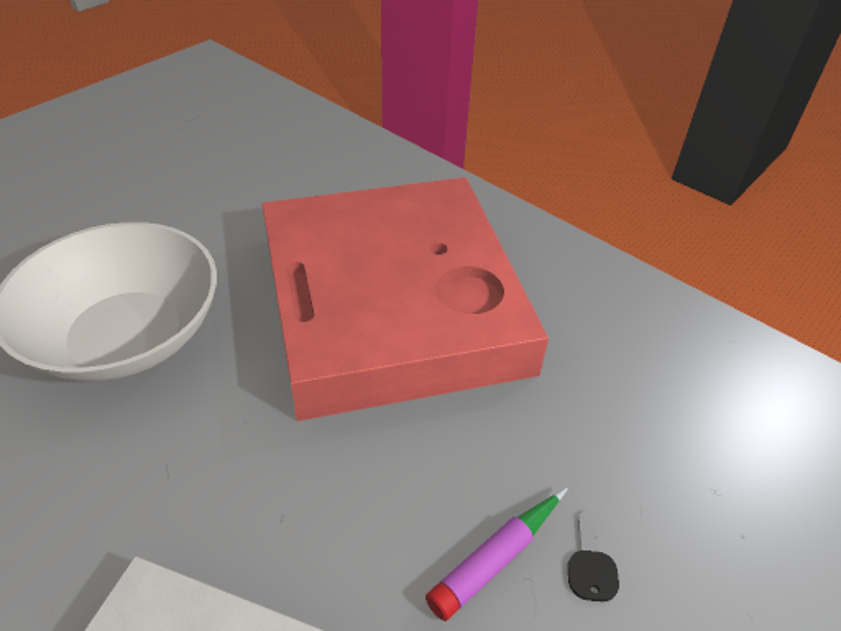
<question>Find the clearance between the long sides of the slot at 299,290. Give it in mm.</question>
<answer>roughly 11 millimeters</answer>
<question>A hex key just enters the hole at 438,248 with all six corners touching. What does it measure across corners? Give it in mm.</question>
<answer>roughly 12 millimeters</answer>
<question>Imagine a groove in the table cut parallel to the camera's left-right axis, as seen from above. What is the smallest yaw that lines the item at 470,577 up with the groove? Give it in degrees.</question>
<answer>roughly 42 degrees</answer>
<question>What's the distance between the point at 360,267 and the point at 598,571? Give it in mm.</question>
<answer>roughly 218 millimeters</answer>
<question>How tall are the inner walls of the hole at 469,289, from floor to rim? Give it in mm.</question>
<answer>roughly 9 millimeters</answer>
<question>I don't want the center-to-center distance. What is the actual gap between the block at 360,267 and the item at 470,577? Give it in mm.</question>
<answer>roughly 78 millimeters</answer>
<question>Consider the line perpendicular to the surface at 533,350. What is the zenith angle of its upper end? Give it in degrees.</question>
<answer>roughly 90 degrees</answer>
